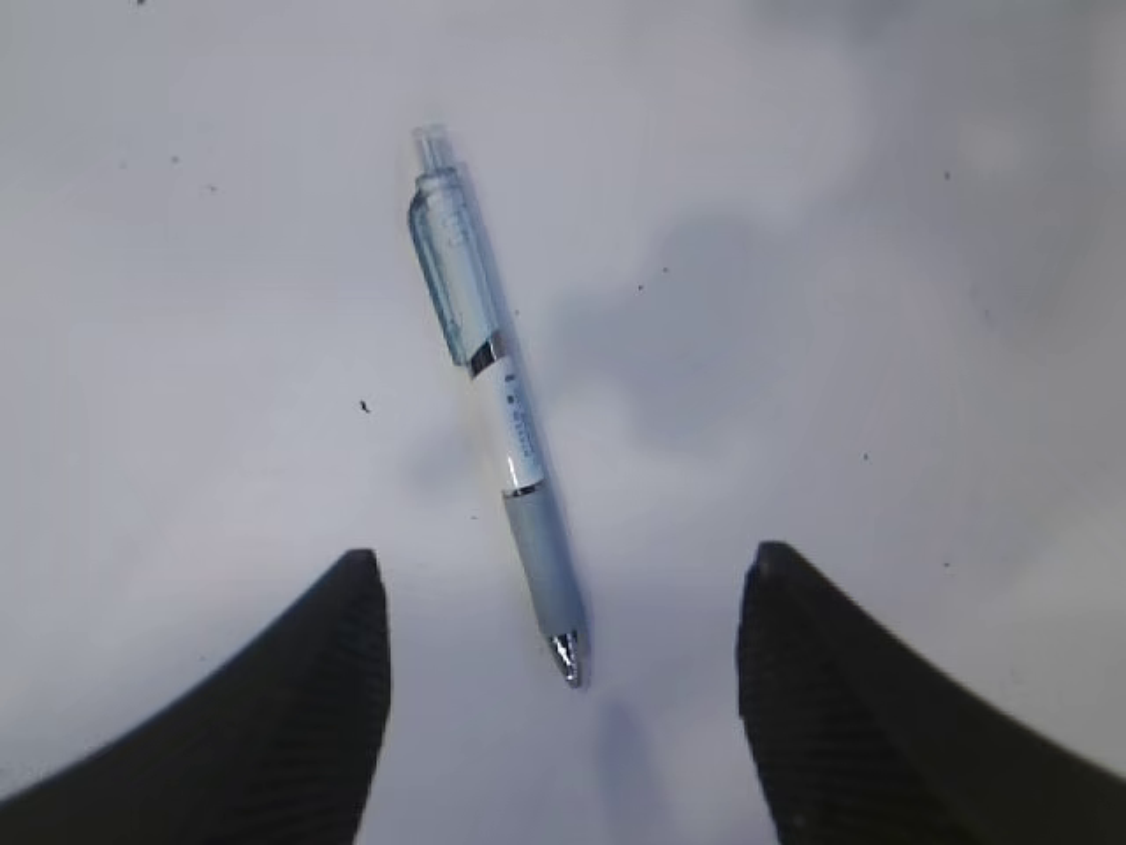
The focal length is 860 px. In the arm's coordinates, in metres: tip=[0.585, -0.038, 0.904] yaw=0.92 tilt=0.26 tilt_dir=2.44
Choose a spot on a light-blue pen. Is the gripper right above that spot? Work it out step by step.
Light-blue pen: pixel (493, 381)
Where the gripper would land: (545, 414)
Gap right in the picture ~ -0.014 m
Gap up in the picture ~ 0.010 m
Picture right, in the arm's axes = (cos(yaw), sin(yaw)) = (cos(0.92), sin(0.92)) = (0.606, 0.796)
Picture up, in the arm's axes = (-sin(yaw), cos(yaw)) = (-0.796, 0.606)
Move = gap right * picture right + gap up * picture up = -0.014 * (0.606, 0.796) + 0.010 * (-0.796, 0.606) = (-0.016, -0.005) m
Goal = tip + move = (0.585, -0.038) + (-0.016, -0.005) = (0.569, -0.043) m
Distance to move = sqrt((-0.016)**2 + (-0.005)**2) = 0.017 m
Lined up (within 0.02 m)? 0.017 < 0.02, so yes
